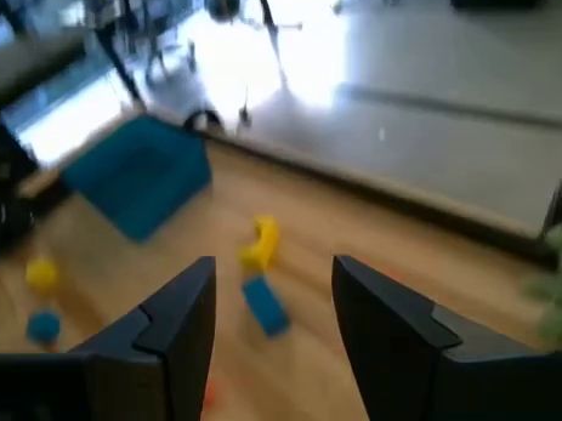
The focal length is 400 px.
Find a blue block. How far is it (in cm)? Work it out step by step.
Location: (141, 172)
Opposite edges: (98, 210), (184, 133)
Span in pixels = √((184 − 98)² + (210 − 133)²) = 115 px
True span ≈ 20.1 cm
Distance from the camera = focal length × true span ÷ span in pixels = 400 × 20.1 ÷ 115 = 69.9 cm
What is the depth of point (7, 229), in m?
0.698
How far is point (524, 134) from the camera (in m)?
1.614
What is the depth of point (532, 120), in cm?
165.0
